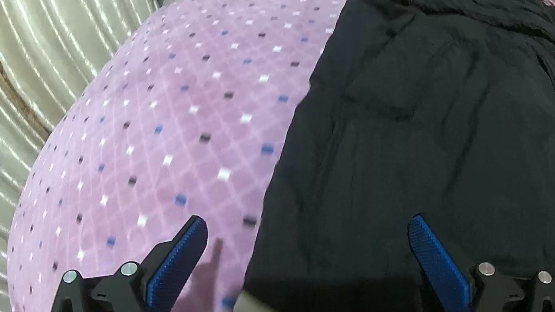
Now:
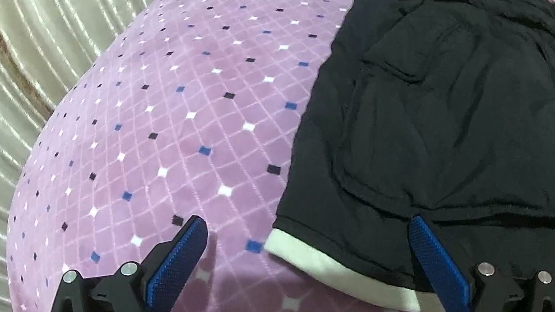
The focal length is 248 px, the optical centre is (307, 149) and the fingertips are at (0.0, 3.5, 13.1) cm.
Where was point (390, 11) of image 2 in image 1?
[377, 34]
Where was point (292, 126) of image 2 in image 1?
[268, 172]
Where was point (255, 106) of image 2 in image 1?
[231, 150]
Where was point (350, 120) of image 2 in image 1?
[325, 173]
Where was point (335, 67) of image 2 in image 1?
[313, 106]
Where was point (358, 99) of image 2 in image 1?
[336, 145]
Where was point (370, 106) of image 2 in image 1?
[348, 154]
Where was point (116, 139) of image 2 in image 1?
[99, 181]
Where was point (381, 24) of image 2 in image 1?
[367, 50]
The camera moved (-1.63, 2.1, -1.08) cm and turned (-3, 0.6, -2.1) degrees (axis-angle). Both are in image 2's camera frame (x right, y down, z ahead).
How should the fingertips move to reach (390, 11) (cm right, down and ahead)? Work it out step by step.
Same point in image 1: (377, 34)
Lens distortion: too large to triangulate
Estimated depth ≈ 18.9 cm
Right of the camera ≈ 7.5 cm
Down from the camera ≈ -12.4 cm
From the fingertips = (right, down, depth) − fingertips = (7.5, -12.4, 18.9) − (0.0, 3.5, 13.1) = (7.5, -15.9, 5.8) cm
Would closing now pinch that exact spot? no
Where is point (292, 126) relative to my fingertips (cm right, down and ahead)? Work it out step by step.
Same point in image 1: (268, 172)
Lens distortion: small
Corrected for the turn = (268, 172) rotated by (3, -0.6, 2.1) degrees = (265, 157)
Parallax in y = 157 − 126 = 31 px
Pixels from centre = 157 − 149 = 8 px
Depth = (focal length × move down − pixels from centre × move ahead) ÷ parallax = (248 × 2.1 − 8 × (-1.08)) ÷ 31 = (520.8 − (-8.64)) ÷ 31 = 529.44 ÷ 31 = 17.1 cm
Right of the camera = (x − centre x) × depth ÷ focal length = (292 − 307) × 17.1 ÷ 248 = -1.0 cm
Down from the camera = (y − centre y) × depth ÷ focal length = (126 − 149) × 17.1 ÷ 248 = -1.6 cm
From the fingertips = (right, down, depth) − fingertips = (-1.0, -1.6, 17.1) − (0.0, 3.5, 13.1) = (-1.0, -5.1, 4.0) cm
Would closing now pinch that exact spot? no
